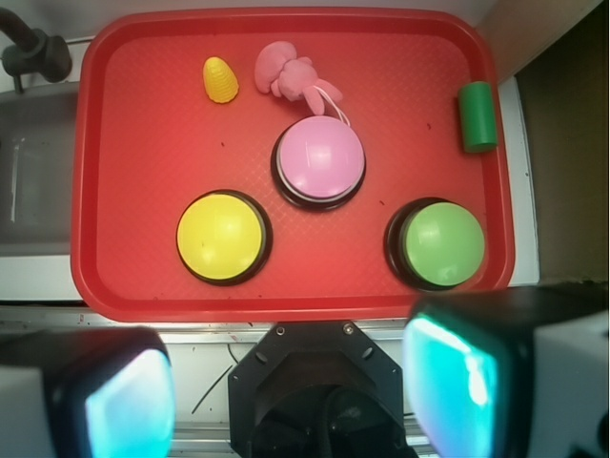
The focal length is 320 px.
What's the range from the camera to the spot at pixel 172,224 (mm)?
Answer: 294 millimeters
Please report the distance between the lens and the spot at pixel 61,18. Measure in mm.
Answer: 298 millimeters
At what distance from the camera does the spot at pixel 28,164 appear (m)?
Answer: 0.308 meters
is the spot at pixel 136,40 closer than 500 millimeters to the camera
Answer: yes
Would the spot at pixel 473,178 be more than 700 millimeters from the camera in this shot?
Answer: no
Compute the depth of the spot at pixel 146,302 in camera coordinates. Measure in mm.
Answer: 288 millimeters
